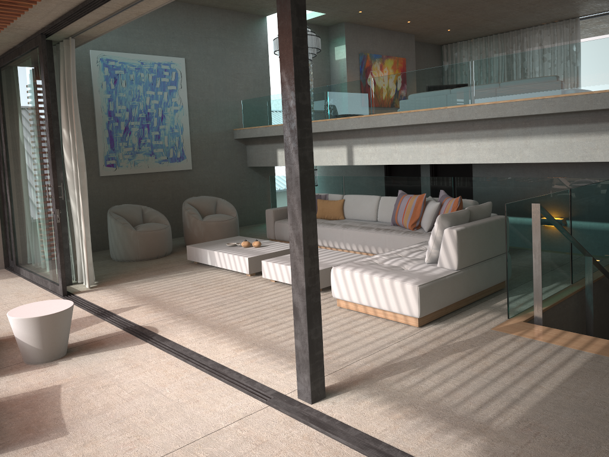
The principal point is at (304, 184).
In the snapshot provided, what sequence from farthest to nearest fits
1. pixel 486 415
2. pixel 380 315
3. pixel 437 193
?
pixel 437 193 → pixel 380 315 → pixel 486 415

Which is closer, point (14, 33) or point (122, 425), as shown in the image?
point (122, 425)

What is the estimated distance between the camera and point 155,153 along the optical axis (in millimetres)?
9306

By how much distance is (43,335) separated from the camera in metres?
3.98

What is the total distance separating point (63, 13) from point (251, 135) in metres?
5.15

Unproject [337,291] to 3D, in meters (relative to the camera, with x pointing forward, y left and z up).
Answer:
(4.91, -0.31, -1.00)

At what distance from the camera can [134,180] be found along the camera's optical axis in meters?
9.08

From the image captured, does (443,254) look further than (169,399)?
Yes

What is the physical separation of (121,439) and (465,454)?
6.00 feet

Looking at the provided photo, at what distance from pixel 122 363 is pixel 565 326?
13.0 feet

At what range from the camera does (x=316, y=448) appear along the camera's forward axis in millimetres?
2714

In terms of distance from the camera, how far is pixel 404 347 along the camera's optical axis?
394cm

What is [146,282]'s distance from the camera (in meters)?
6.38

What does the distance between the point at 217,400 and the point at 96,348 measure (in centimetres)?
154

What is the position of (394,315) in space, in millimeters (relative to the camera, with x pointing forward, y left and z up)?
(4483, -769, -1119)

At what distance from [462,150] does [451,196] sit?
100 centimetres

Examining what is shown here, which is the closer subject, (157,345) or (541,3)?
(157,345)

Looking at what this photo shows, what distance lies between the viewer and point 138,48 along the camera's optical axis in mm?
9094

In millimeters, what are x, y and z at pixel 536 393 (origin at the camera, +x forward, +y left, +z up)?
(3136, -1382, -1244)

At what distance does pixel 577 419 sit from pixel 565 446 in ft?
1.01

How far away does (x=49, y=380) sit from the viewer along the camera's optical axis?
3.72 metres

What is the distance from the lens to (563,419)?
2827 mm

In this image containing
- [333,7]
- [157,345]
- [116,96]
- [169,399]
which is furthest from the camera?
[333,7]
